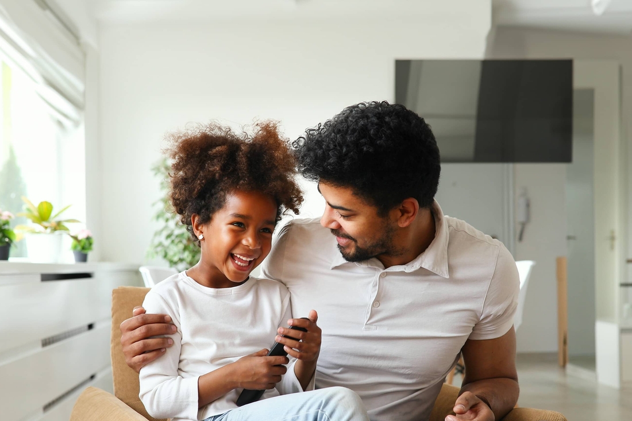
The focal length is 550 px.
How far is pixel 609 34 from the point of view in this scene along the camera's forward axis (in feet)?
15.8

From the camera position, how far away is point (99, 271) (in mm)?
3344

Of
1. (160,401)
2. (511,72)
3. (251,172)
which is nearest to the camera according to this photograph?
(160,401)

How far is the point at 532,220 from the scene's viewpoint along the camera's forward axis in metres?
4.72

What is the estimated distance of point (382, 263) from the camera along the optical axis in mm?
1454

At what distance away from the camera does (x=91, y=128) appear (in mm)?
4176

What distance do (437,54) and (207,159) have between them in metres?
3.41

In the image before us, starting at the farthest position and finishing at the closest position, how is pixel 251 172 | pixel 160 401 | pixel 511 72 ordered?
1. pixel 511 72
2. pixel 251 172
3. pixel 160 401

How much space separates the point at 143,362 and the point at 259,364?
0.88 feet

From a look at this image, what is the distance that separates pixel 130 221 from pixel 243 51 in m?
1.63

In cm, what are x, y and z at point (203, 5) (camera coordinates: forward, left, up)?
(417, 85, 155)

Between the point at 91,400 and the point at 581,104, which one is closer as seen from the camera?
the point at 91,400

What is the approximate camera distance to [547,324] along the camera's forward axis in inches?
185

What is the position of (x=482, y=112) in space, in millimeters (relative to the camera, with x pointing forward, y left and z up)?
(4219, -1275, 746)

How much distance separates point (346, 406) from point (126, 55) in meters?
4.02

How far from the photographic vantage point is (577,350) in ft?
14.1

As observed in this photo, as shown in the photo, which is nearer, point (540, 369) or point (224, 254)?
point (224, 254)

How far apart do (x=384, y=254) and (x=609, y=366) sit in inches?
138

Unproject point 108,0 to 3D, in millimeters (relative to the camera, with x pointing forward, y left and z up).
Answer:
(4035, 1518, 1536)

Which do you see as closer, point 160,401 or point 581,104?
point 160,401

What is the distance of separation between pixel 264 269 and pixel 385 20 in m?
3.43

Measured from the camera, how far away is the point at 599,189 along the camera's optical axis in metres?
4.27

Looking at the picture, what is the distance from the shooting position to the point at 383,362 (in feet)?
4.56
